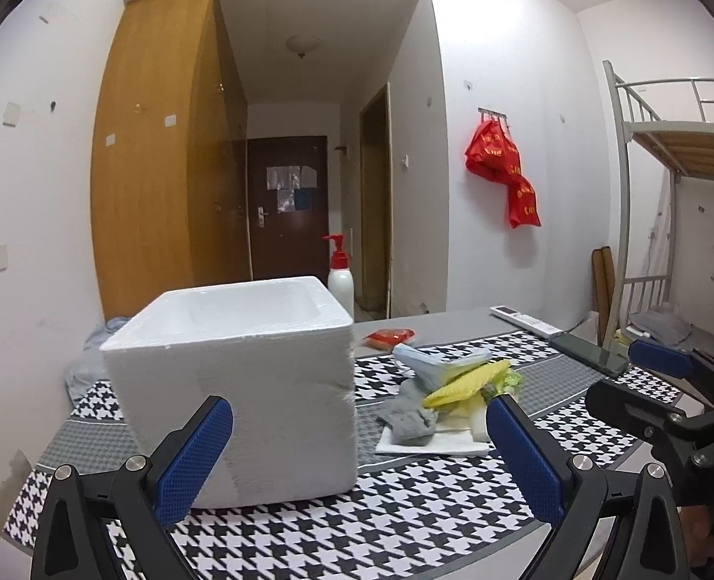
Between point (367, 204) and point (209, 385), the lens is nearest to point (209, 385).
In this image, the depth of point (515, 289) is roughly 1.66 meters.
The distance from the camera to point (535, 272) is 1.68 meters.
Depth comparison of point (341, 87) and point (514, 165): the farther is point (341, 87).
